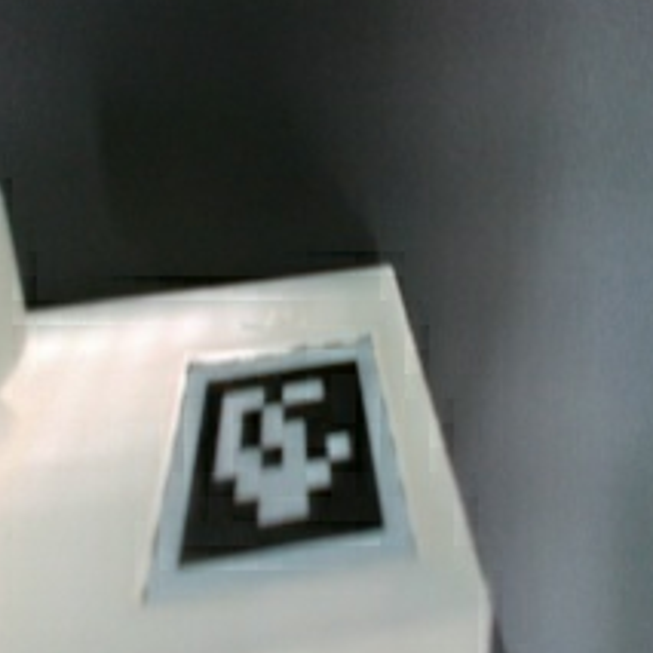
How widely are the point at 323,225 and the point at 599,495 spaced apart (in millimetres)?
67

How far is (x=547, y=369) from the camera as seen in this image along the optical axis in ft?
0.298

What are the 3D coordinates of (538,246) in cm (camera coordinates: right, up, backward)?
(3.7, 0.8, -8.4)

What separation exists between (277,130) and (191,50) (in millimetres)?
14

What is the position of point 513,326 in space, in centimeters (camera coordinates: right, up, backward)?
(3.4, 0.0, -8.8)

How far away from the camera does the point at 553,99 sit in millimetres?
78

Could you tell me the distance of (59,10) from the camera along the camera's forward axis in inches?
2.72

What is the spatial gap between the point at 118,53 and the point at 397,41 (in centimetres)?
4.1

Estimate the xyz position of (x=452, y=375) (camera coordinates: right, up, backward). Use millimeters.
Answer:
(23, -5, -89)

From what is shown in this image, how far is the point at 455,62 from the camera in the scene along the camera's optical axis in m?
0.075

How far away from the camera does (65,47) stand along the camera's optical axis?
0.070 meters

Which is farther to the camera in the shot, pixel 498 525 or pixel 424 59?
pixel 498 525

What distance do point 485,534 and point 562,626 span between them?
2.6cm

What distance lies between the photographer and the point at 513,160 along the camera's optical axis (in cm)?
8.0

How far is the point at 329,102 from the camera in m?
0.075

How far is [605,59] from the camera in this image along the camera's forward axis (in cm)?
7.7

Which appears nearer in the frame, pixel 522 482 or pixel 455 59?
pixel 455 59

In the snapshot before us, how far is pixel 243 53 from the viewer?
7.2 cm

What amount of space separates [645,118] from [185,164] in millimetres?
75

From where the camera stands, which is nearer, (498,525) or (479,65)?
(479,65)

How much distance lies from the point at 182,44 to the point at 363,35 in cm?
2.7
